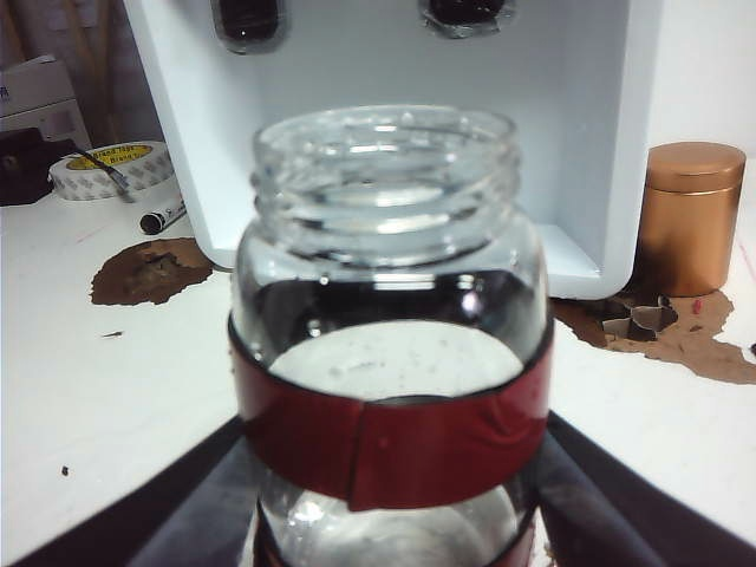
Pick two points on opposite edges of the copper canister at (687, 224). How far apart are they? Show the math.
Actual size: about 7.7 cm
Opposite edges: (677, 295), (699, 142)
Size in pixels = sqrt((699 - 677)^2 + (295 - 142)^2) = 155 px
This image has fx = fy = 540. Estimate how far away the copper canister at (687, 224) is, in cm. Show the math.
Depth = focal length * actual size / size in pixels = 540 * 7.7 / 155 = 26.8 cm
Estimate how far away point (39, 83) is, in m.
1.591
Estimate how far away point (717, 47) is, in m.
0.418
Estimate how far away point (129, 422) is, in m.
0.240
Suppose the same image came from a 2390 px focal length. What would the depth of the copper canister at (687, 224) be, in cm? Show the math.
Depth = focal length * actual size / size in pixels = 2390 * 7.7 / 155 = 118.7 cm
